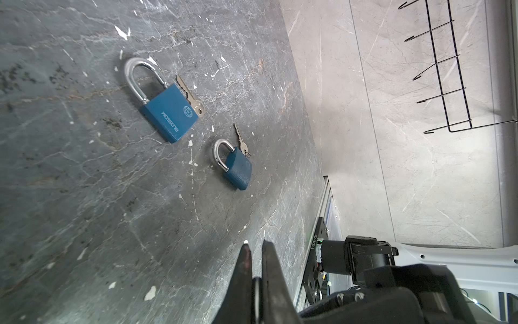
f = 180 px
> Can you measure the steel shackle near [133, 62] to the small blue padlock near [236, 166]? (in cm)
Around 12.7 centimetres.
> How long do you think the small blue padlock near [236, 166] is? (in cm)
I make the small blue padlock near [236, 166] about 6.2 centimetres.
